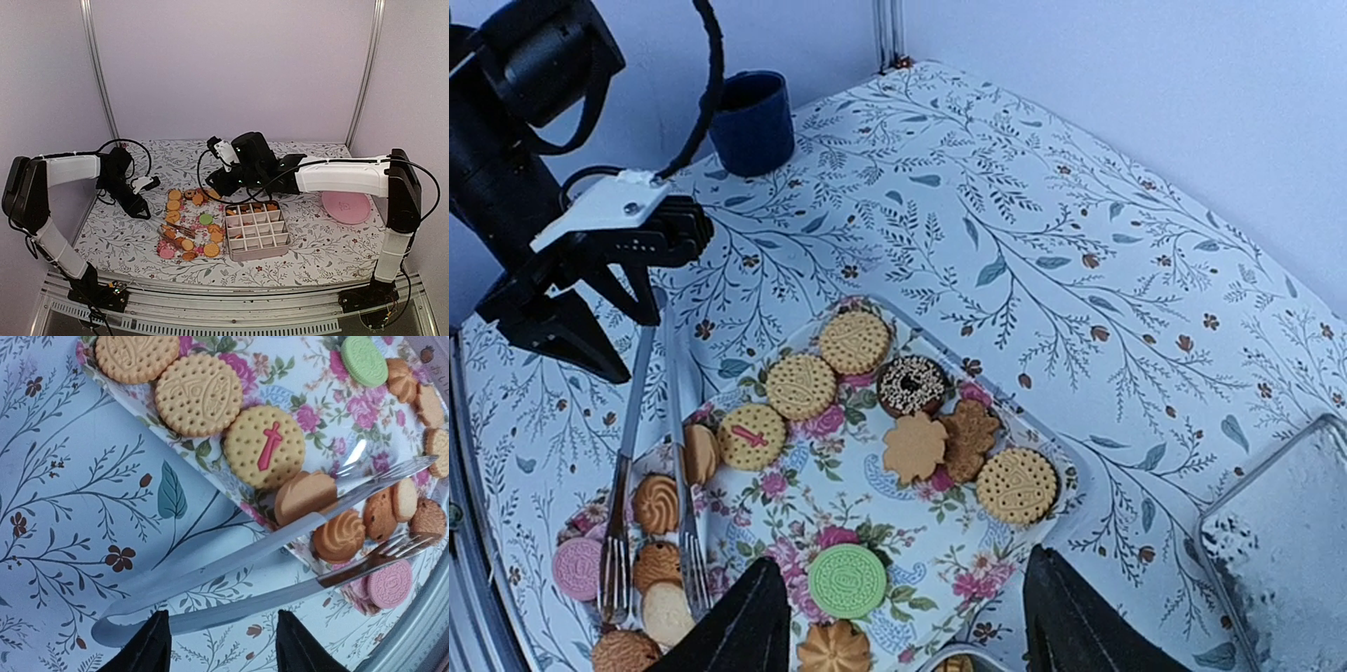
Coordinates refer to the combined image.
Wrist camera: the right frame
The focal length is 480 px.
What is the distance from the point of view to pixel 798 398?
1.002ft

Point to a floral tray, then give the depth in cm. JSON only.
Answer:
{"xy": [871, 503], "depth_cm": 27.4}

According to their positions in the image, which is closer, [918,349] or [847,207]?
[918,349]

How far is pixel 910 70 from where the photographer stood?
591 mm

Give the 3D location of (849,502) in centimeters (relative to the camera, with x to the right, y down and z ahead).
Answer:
(-3.0, 10.2, 27.6)

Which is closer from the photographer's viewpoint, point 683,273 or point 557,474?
point 557,474

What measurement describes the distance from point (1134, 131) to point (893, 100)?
288mm

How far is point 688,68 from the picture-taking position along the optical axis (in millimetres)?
469

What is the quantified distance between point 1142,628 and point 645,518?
313mm

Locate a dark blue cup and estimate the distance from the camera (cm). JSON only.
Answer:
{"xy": [755, 123], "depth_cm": 41.1}

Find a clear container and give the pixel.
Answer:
[1286,546]

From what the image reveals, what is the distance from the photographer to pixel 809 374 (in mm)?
315

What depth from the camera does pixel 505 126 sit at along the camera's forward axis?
169 mm

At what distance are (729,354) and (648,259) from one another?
0.488ft

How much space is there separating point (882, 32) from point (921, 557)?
677mm

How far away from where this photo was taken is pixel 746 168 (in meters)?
0.45

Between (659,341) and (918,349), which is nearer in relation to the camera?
(918,349)

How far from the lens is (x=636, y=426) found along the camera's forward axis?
0.29 metres

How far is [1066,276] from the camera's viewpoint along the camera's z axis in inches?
14.60

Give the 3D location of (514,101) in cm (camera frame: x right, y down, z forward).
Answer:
(-18.6, -11.2, 15.9)
